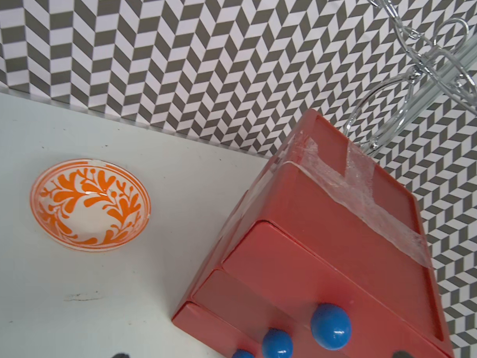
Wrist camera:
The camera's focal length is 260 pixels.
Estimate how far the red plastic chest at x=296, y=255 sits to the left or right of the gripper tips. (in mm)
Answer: Right 38 millimeters
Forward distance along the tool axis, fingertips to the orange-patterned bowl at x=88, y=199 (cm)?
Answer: 23.5 centimeters
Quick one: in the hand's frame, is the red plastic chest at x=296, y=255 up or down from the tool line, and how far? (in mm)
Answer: Down 25 millimeters
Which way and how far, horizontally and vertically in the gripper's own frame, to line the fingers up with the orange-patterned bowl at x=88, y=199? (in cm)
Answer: Left 19.4 centimeters; down 5.5 centimeters
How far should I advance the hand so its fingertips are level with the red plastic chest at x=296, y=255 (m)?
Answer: 0.088 meters
